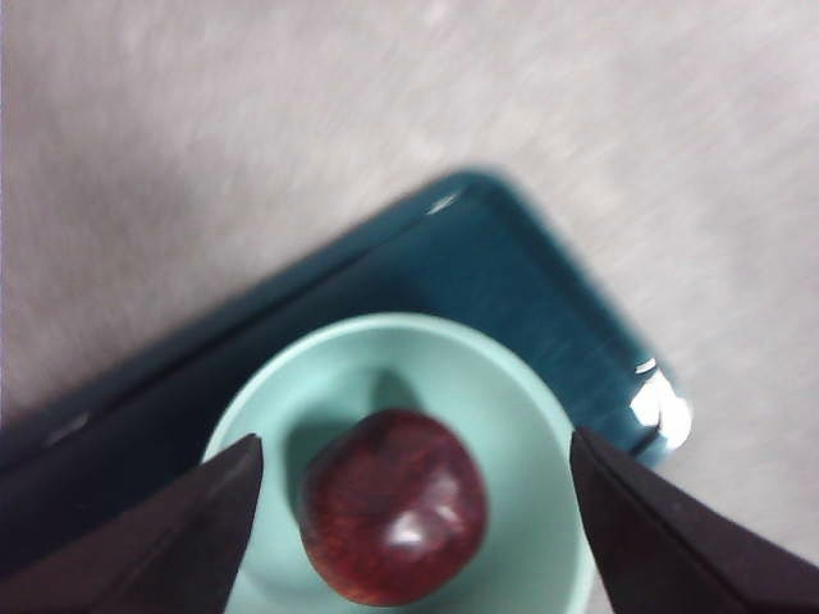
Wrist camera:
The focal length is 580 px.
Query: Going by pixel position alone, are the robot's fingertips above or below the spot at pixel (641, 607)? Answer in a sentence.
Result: The robot's fingertips appear above the spot at pixel (641, 607) in the picture.
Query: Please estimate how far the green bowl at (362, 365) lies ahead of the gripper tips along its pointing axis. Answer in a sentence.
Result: Only counting the approach direction, the green bowl at (362, 365) is forward of the fingertip plane by 0.097m.
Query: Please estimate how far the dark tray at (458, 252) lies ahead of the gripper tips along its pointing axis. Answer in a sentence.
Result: Only counting the approach direction, the dark tray at (458, 252) is forward of the fingertip plane by 0.158m.
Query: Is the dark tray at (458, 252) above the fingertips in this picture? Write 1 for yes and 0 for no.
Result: 1.
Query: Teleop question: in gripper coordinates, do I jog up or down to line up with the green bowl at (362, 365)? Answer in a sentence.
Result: In the gripper frame, pointing straight at the green bowl at (362, 365) requires the gripper to move down.
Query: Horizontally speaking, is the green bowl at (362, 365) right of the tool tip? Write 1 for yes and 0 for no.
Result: 0
